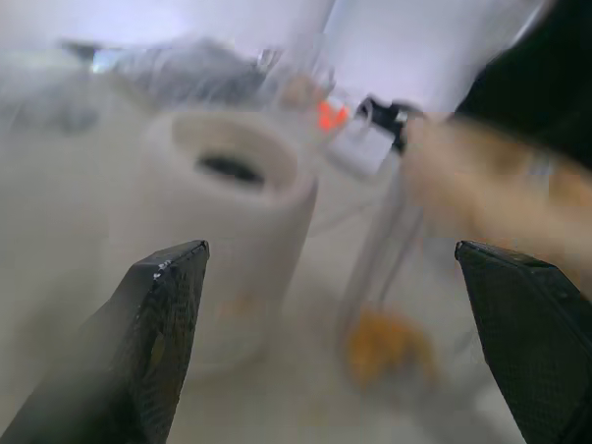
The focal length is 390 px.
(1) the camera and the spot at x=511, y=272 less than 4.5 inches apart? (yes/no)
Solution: Yes
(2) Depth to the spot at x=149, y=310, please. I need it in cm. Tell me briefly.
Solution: From the viewpoint of this photo, the spot at x=149, y=310 is 6.2 centimeters away.
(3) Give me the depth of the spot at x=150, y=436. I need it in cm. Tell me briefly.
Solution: Relative to the camera, the spot at x=150, y=436 sits at a depth of 6.1 centimeters.
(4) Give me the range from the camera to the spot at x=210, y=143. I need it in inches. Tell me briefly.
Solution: The spot at x=210, y=143 is at a depth of 9.3 inches.
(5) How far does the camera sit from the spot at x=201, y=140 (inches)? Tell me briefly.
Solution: The spot at x=201, y=140 lies at roughly 9.1 inches from the camera.
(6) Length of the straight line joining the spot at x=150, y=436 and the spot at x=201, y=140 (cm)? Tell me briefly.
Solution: The distance of the spot at x=150, y=436 from the spot at x=201, y=140 is about 19.2 centimeters.
